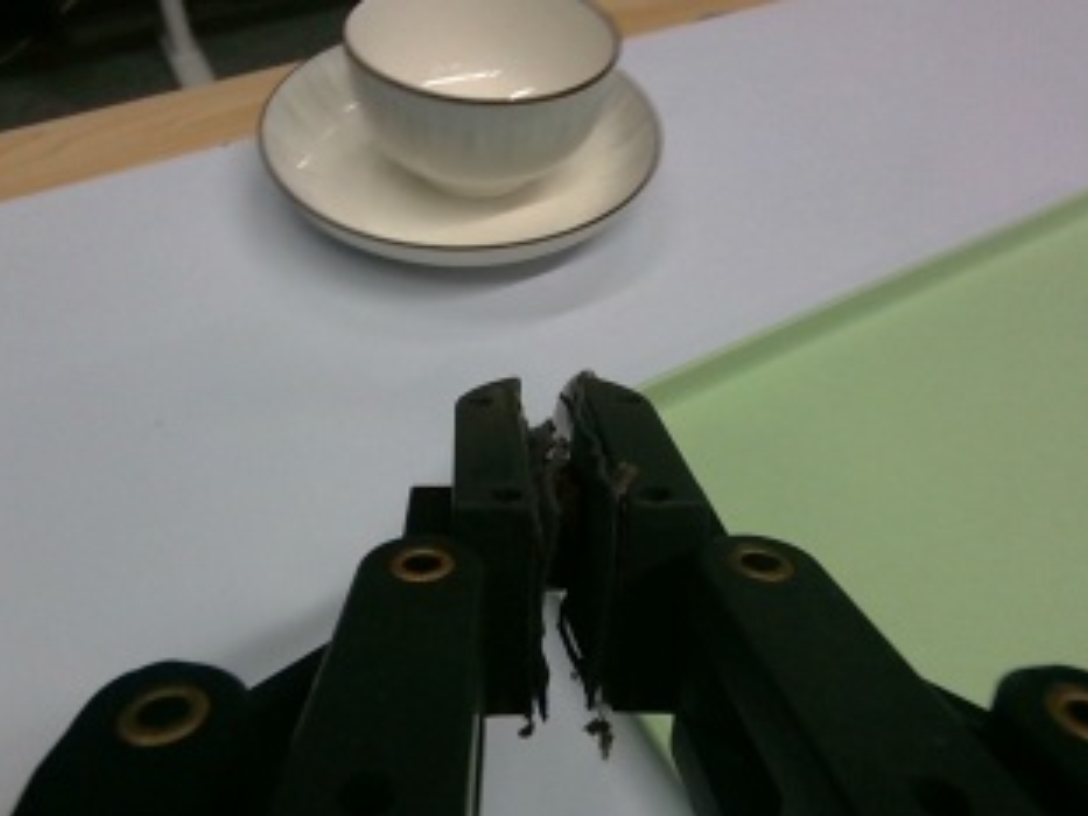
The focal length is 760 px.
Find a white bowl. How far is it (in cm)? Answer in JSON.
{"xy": [484, 75], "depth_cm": 35.6}
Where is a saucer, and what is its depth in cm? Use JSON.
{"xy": [376, 204], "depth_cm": 34.6}
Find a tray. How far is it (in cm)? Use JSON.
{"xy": [956, 432], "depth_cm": 28.4}
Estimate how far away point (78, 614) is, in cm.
23.4
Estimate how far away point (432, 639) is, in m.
0.063
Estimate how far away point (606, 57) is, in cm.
30.9
